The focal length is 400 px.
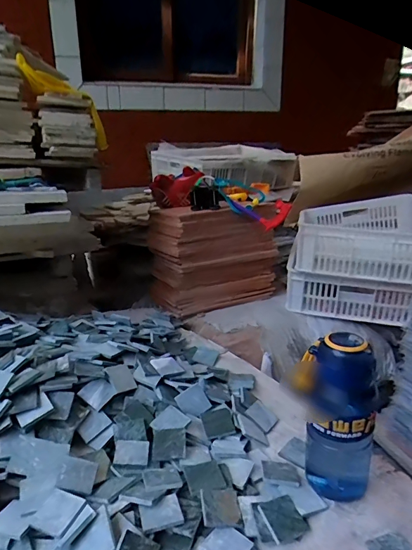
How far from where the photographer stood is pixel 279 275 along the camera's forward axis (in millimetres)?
2059

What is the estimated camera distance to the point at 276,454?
2.041 feet

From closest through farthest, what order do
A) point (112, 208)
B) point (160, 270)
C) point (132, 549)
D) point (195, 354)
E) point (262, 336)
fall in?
point (132, 549), point (195, 354), point (262, 336), point (160, 270), point (112, 208)

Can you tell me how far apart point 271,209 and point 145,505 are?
1.046 m

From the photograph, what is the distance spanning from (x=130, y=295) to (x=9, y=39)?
103.4cm

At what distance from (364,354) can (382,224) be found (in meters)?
1.885

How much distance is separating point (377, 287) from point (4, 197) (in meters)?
1.105

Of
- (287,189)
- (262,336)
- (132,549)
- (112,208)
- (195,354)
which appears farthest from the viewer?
(287,189)

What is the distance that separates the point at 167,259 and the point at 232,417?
2.174ft

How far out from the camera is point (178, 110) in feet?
8.762

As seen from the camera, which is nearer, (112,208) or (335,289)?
(335,289)

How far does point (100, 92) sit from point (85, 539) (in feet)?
7.836

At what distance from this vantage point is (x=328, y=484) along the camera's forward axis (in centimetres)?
55.1

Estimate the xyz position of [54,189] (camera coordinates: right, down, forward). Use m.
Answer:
(-0.337, -0.190, 0.883)

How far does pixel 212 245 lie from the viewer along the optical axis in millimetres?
1249

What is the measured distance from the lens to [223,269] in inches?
51.43

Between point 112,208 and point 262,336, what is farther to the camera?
point 112,208

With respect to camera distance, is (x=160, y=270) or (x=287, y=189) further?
(x=287, y=189)

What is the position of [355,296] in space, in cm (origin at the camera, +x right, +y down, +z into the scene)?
(50.6, 7.3, 134.5)

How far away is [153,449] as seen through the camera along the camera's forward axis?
59.7cm

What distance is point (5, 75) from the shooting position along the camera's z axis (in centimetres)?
81.7

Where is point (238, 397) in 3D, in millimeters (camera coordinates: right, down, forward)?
(59, 221, 716)

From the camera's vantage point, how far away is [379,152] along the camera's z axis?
2.617m
